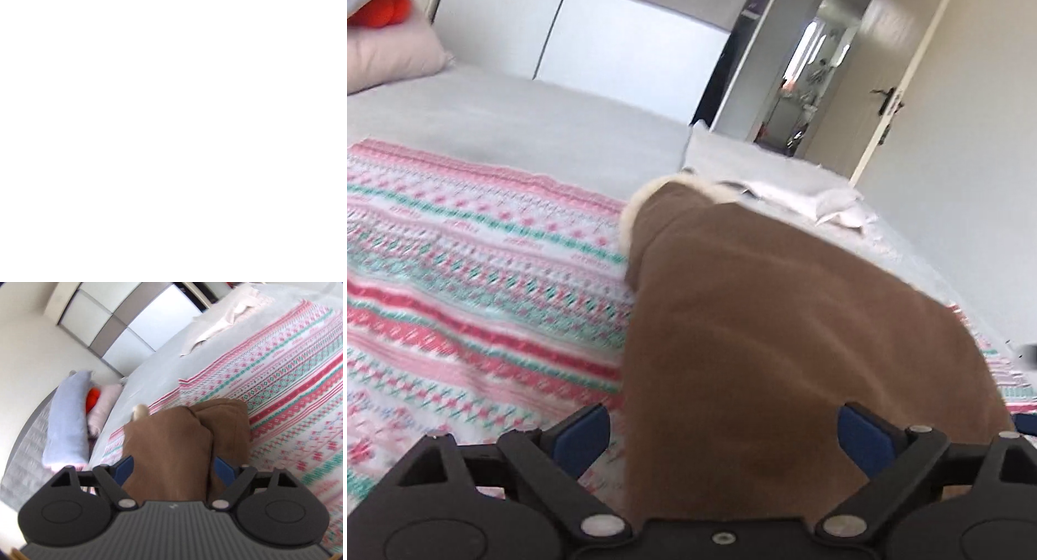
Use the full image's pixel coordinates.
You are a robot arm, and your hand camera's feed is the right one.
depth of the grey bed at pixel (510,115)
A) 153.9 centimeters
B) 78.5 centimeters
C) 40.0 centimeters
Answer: B)
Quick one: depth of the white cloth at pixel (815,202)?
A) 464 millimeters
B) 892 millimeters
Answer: B)
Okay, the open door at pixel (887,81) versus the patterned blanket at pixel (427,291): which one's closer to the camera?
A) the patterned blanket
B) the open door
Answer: A)
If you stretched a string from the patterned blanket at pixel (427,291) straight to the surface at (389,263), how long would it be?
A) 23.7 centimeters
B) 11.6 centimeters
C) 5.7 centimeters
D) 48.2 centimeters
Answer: C)
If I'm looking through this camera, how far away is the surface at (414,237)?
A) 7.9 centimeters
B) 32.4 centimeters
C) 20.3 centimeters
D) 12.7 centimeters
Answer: B)
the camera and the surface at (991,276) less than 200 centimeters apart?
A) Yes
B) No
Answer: A)
